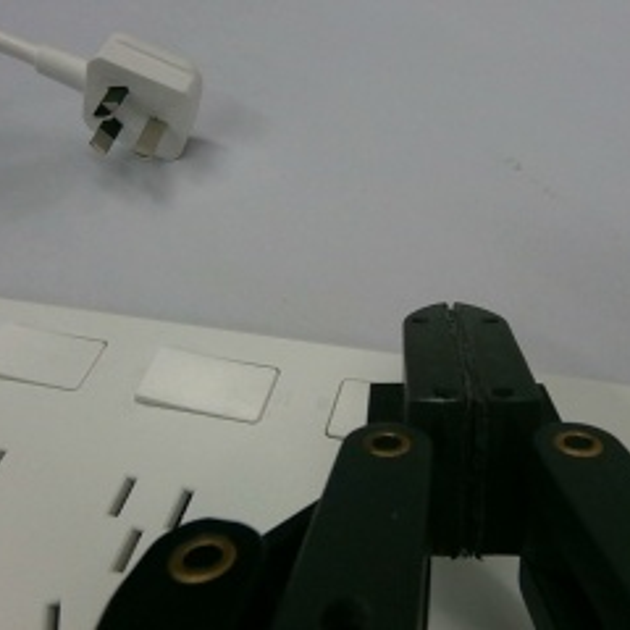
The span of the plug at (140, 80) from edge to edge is 1.5 inches.
